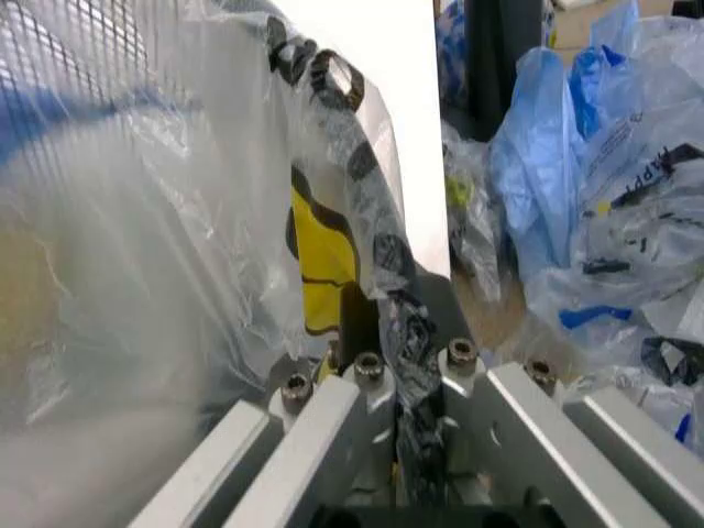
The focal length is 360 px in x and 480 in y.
**How far off is the spot at pixel x=351, y=47 from whoever took this picture?
[a] 12.4 centimeters
[b] 40.0 centimeters
[c] 22.3 centimeters**
[b]

**Of the two, the spot at pixel x=515, y=304 and the spot at pixel x=348, y=133, which one is farther back?
[a] the spot at pixel x=348, y=133
[b] the spot at pixel x=515, y=304**
[b]

**Depth to the spot at pixel x=598, y=189, please.
[a] 33.2 centimeters
[b] 54.9 centimeters**
[b]

**Estimate how far from the lens the spot at pixel x=546, y=134 is.
[a] 60.6 centimeters
[b] 99.1 centimeters**
[a]

